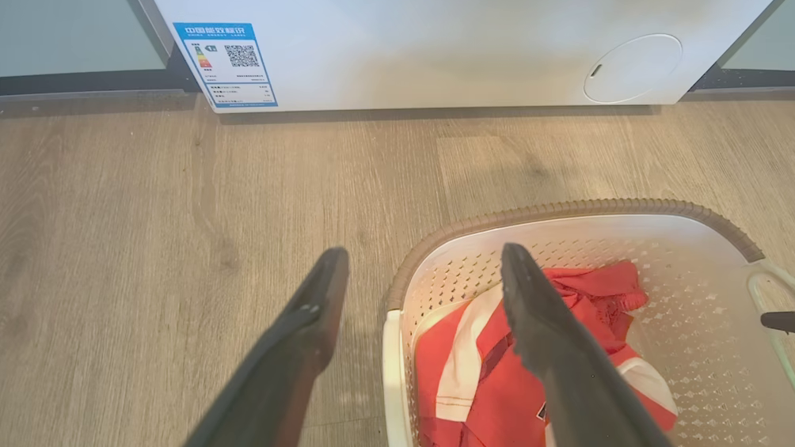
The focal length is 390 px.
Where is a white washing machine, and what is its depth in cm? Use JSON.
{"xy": [444, 14], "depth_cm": 35.0}
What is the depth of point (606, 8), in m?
0.36
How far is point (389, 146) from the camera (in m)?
0.48
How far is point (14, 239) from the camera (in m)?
0.38
